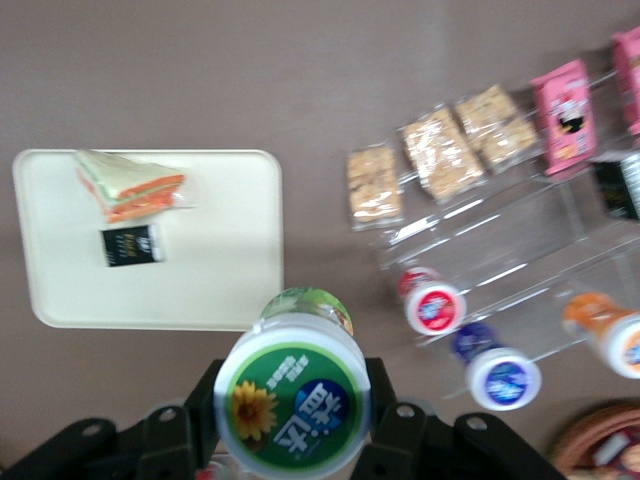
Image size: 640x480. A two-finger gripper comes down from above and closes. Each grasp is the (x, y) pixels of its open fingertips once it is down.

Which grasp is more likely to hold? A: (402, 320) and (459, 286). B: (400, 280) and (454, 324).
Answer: A

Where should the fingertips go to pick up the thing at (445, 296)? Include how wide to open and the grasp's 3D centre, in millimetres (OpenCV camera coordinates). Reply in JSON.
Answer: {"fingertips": [[399, 321], [460, 281]], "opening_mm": 81, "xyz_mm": [116, 68, 425]}

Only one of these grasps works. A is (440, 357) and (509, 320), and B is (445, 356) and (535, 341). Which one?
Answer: B

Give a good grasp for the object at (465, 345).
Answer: [[458, 391], [528, 343]]

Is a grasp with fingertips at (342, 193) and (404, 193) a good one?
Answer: Yes

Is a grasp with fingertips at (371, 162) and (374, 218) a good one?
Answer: No

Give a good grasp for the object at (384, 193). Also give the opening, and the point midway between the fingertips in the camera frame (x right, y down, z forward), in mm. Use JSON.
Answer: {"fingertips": [[342, 190], [404, 183]], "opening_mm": 83, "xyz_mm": [65, -72, 515]}

